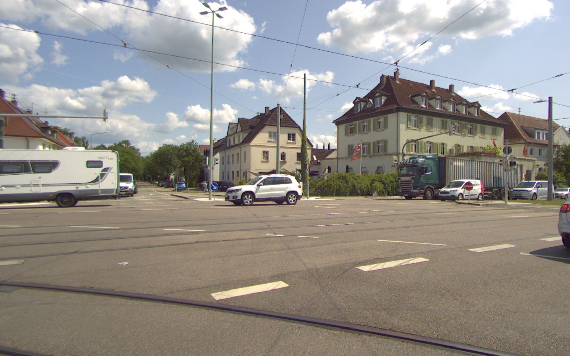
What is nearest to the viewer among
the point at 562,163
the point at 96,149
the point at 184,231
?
the point at 184,231

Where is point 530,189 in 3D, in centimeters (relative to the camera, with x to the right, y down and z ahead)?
(2262, 105, 2984)

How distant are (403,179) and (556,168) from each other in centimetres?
4132

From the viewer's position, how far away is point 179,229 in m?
8.73

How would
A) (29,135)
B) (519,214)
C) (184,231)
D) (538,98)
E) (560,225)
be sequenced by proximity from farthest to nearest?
(29,135) → (538,98) → (519,214) → (184,231) → (560,225)

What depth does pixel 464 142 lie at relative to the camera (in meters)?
46.1

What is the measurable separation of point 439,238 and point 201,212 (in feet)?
28.3

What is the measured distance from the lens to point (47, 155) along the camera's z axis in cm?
1687

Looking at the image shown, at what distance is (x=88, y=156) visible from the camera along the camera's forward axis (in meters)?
17.6

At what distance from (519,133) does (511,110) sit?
360 inches

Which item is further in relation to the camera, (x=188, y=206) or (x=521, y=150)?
(x=521, y=150)

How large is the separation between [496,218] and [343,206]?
6.42 metres

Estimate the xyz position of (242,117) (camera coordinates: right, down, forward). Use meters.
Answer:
(-7.22, -9.92, 57.57)

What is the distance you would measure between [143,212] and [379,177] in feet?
88.2

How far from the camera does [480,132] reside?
47.7m

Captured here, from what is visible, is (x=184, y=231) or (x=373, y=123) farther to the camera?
(x=373, y=123)

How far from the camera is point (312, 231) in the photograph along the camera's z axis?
8508mm

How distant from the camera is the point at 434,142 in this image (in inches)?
1698

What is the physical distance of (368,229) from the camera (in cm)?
902

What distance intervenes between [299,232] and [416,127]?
37.6m

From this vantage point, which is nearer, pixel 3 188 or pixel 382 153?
pixel 3 188

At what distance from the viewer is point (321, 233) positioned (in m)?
8.39

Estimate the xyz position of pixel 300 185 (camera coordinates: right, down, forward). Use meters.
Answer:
(0.89, 0.41, 19.11)
